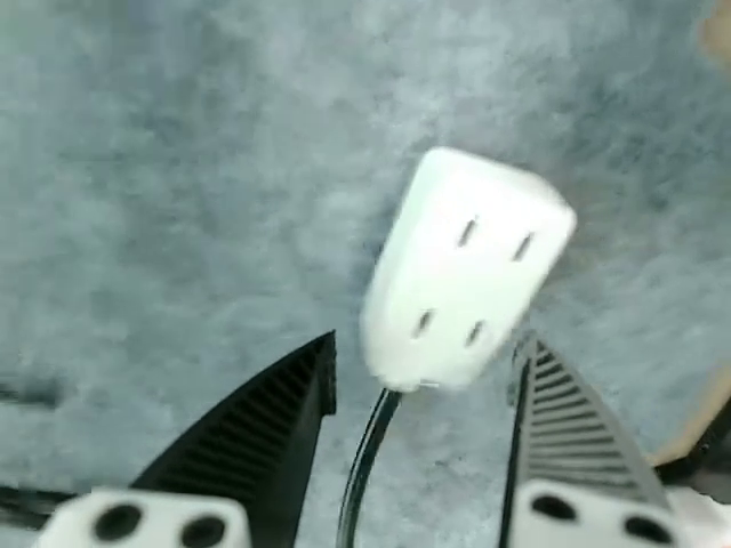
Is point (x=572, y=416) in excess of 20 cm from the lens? No.
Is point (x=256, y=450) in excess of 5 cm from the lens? Yes.
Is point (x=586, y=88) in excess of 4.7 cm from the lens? Yes.
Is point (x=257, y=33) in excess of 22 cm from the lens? No.
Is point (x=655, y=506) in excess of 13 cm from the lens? No.
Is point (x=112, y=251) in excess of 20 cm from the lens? No.
